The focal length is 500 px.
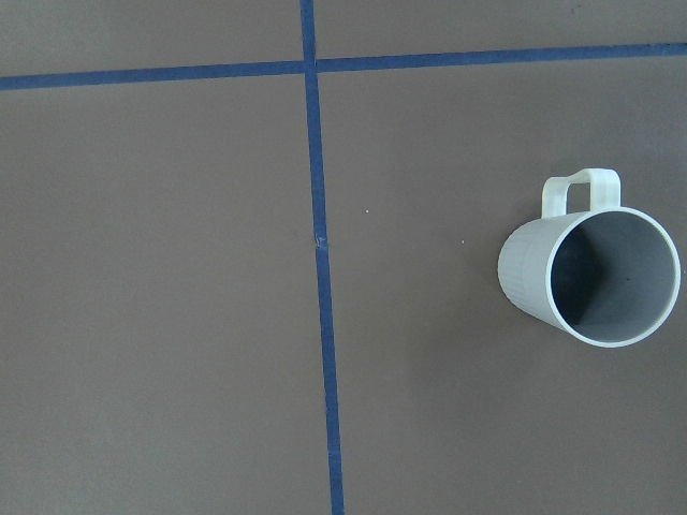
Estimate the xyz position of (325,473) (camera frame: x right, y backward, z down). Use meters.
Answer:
(-0.014, -0.391, 0.167)

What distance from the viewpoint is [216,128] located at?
14.91 inches

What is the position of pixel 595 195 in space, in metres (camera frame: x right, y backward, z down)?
(0.154, -0.306, -0.040)

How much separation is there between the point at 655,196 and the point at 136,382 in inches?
16.87

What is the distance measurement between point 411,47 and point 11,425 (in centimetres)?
42.2

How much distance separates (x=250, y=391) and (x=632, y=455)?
30.8 cm

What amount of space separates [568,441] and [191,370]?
301 mm

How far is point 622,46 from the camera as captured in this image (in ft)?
1.264

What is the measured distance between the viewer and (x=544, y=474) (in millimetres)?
396

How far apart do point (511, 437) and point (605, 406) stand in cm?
7.9

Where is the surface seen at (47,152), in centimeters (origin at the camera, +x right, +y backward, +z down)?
(-22.3, -37.6, -8.1)

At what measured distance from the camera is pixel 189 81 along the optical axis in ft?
1.236

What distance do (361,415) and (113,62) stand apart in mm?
329

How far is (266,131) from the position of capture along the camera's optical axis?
380 millimetres

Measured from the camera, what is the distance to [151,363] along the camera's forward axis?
384mm

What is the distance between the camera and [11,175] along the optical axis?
375 mm

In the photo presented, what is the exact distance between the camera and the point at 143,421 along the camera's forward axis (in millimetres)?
385

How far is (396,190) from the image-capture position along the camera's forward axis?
0.385 m
